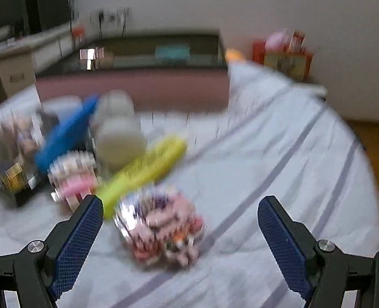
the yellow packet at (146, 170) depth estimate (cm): 18
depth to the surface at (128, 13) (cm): 118
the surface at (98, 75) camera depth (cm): 27
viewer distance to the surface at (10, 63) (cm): 87
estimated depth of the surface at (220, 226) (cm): 15
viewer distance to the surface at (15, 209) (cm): 15
